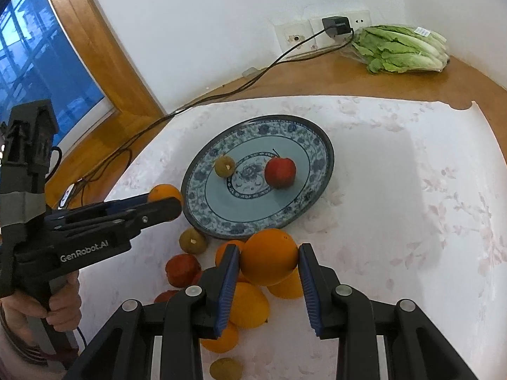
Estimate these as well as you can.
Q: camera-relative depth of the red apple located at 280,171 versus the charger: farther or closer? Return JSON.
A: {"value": "closer"}
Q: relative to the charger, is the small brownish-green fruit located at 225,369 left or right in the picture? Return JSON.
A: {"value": "left"}
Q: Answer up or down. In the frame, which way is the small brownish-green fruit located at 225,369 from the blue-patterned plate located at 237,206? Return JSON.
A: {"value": "down"}
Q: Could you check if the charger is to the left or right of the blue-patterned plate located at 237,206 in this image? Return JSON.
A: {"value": "right"}
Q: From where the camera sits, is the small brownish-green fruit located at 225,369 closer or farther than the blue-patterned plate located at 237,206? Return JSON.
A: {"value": "closer"}
